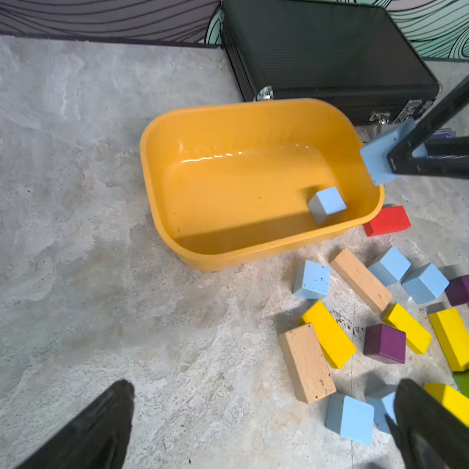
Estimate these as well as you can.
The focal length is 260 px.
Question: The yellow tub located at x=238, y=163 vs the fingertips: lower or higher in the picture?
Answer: In the picture, the yellow tub located at x=238, y=163 appears higher than the fingertips.

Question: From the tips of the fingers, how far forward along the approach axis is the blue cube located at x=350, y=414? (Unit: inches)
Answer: I'd say 3.1 inches.

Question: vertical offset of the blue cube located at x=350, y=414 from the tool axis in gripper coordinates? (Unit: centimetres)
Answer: Move the gripper 14.4 centimetres down.

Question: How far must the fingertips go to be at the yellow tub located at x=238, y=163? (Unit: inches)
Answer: roughly 11.2 inches

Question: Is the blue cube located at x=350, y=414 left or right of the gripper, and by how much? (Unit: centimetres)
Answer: Something like 7.6 centimetres right.

